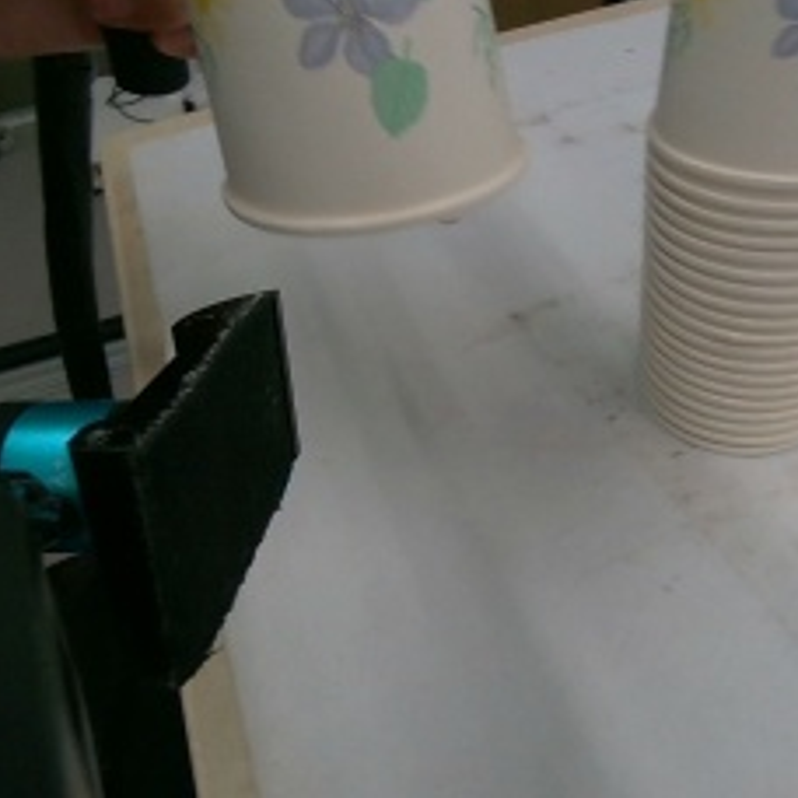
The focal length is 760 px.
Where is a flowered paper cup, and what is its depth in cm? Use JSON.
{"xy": [365, 134], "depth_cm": 14.9}
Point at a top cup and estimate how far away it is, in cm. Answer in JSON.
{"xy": [796, 29], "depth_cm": 17.2}
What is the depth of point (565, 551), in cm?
23.2
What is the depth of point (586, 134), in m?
0.450
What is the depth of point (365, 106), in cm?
14.6
